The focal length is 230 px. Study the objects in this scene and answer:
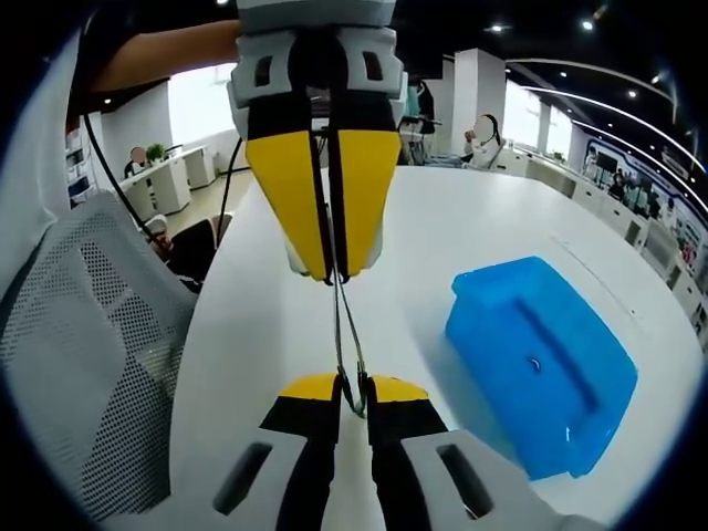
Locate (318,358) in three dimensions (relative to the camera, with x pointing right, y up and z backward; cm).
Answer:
(-2.8, -6.5, -16.1)

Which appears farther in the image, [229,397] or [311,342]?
[311,342]

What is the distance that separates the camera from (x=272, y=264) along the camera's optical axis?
252mm

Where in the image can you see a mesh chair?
(89,333)

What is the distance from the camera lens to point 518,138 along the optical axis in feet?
11.207

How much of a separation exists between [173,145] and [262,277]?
4.911 meters

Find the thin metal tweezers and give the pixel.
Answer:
(347,333)

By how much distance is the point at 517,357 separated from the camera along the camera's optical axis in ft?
0.329

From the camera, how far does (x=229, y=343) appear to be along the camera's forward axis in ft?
0.542

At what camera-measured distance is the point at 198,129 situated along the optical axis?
9.665 feet

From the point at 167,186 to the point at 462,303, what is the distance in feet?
11.285

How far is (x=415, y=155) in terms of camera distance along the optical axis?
6.711 feet

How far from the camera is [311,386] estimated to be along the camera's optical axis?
0.087m

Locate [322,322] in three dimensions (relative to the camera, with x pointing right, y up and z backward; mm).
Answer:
(-28, -44, -189)

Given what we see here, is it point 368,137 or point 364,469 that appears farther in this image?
point 364,469

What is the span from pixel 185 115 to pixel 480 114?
5221 millimetres

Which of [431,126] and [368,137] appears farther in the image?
[431,126]

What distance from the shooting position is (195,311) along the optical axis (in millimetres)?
189

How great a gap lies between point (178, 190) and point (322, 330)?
10.995 ft
